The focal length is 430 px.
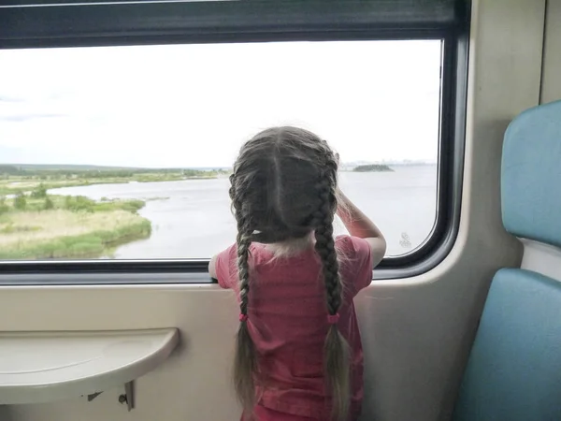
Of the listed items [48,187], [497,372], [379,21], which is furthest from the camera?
[48,187]

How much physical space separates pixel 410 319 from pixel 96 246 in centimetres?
107

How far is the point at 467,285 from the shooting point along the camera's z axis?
1.26m

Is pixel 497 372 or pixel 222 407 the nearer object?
pixel 497 372

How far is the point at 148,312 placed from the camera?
1312 mm

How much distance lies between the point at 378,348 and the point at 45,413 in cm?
109

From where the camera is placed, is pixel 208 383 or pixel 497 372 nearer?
pixel 497 372

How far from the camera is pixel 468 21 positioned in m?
1.22

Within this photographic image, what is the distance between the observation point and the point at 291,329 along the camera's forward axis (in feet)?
3.43

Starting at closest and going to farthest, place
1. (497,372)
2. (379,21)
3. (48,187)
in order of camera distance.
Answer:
1. (497,372)
2. (379,21)
3. (48,187)

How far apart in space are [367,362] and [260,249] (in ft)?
1.74

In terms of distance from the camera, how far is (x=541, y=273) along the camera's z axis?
1.08 m

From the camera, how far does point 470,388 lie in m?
1.12

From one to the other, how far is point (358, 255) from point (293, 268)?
0.18 metres

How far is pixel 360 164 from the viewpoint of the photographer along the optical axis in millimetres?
1431

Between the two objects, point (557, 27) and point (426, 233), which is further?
point (426, 233)

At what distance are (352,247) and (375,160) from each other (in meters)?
0.45

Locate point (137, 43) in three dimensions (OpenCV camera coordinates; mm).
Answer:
(-443, -519, 1340)

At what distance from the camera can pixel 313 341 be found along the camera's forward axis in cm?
105

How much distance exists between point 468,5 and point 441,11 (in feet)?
0.26

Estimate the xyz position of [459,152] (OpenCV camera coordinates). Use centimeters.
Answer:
(54, -17, 131)

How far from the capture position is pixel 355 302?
4.19 ft

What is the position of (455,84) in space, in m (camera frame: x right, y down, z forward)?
(0.54, -0.39, 1.32)
